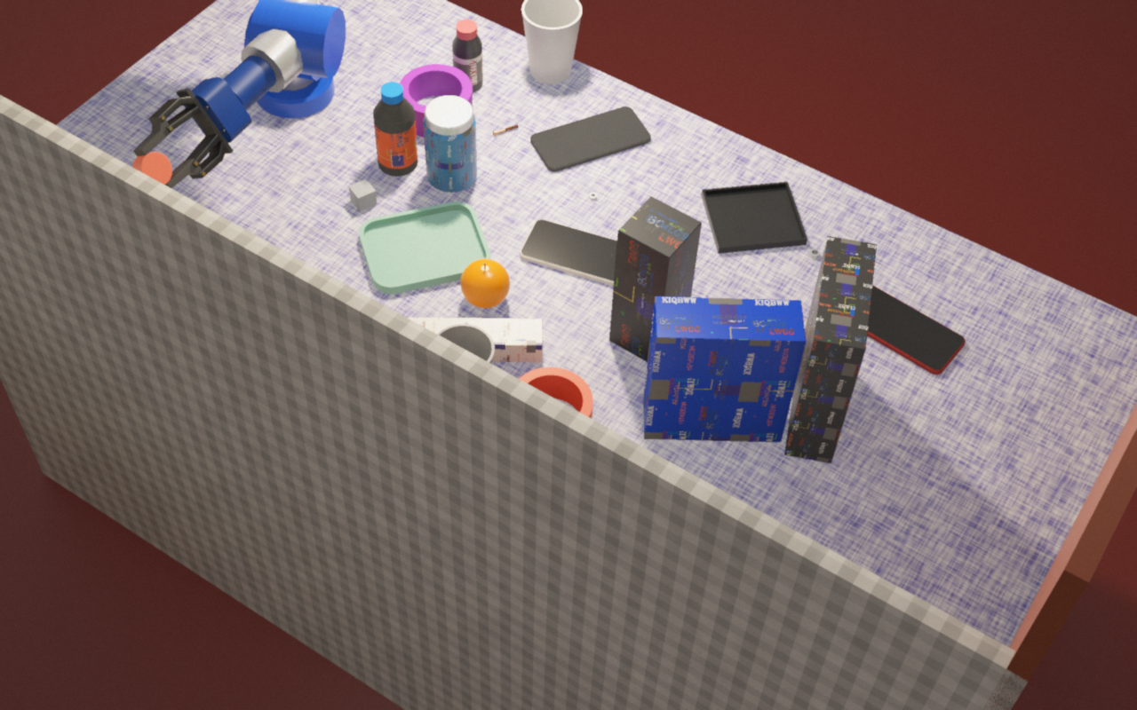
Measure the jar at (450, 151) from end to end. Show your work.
Physical size: about 13.1 cm
Opposite edges: (448, 96), (452, 191)
Size in the image = sqrt((452 - 448)^2 + (191 - 96)^2) = 95 px
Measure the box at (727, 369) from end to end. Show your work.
Physical size: about 17.1 cm
Opposite edges: (646, 367), (797, 371)
Size in the image = sqrt((797 - 646)^2 + (371 - 367)^2) = 151 px
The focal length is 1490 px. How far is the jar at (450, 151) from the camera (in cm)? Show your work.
Depth = focal length * physical size / size in the image = 1490 * 13.1 / 95 = 205.5 cm
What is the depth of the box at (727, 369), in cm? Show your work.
Depth = focal length * physical size / size in the image = 1490 * 17.1 / 151 = 168.7 cm
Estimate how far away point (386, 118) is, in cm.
197.8
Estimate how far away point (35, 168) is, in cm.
169.0
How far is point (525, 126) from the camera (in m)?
2.124
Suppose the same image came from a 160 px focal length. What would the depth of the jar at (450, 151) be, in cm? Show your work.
Depth = focal length * physical size / size in the image = 160 * 13.1 / 95 = 22.1 cm
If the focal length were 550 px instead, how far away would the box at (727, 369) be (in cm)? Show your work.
Depth = focal length * physical size / size in the image = 550 * 17.1 / 151 = 62.3 cm
